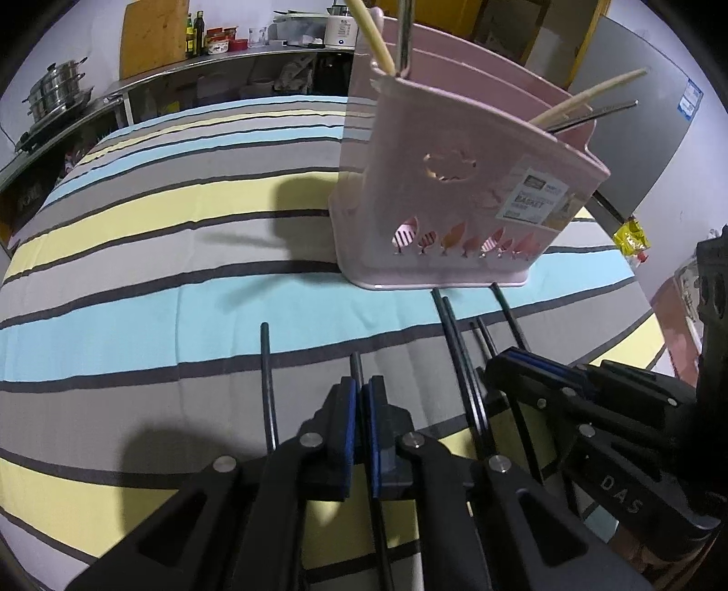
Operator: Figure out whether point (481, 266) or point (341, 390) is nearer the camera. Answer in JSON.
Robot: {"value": "point (341, 390)"}
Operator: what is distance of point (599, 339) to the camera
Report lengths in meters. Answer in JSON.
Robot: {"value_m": 0.172}
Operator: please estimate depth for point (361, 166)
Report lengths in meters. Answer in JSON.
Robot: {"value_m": 0.115}
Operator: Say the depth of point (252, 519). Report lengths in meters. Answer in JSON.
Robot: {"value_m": 0.048}
